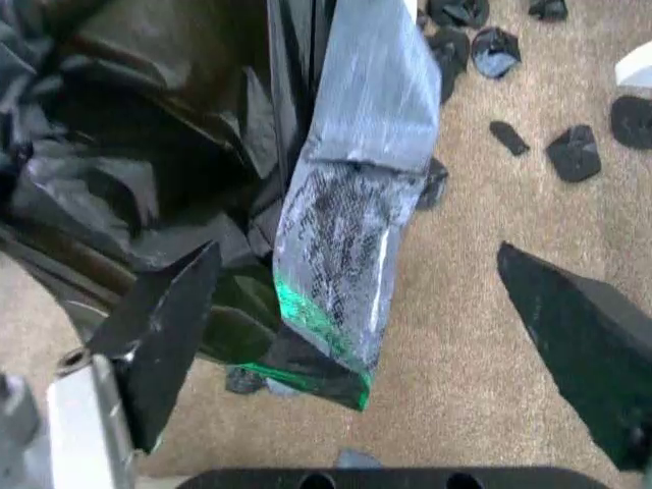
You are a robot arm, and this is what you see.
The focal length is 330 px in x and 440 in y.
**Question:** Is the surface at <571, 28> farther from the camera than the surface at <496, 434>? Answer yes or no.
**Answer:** Yes.

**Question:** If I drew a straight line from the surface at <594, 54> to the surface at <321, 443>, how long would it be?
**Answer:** Approx. 55.0 cm.

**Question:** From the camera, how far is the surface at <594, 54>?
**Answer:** Approx. 46.5 cm.

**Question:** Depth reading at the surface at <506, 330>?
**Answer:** Approx. 39.5 cm.

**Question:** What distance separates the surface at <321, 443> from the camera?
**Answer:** Approx. 39.0 cm.

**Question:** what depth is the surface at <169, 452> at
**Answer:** Approx. 40.9 cm.

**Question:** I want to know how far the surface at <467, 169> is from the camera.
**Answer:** Approx. 44.9 cm.

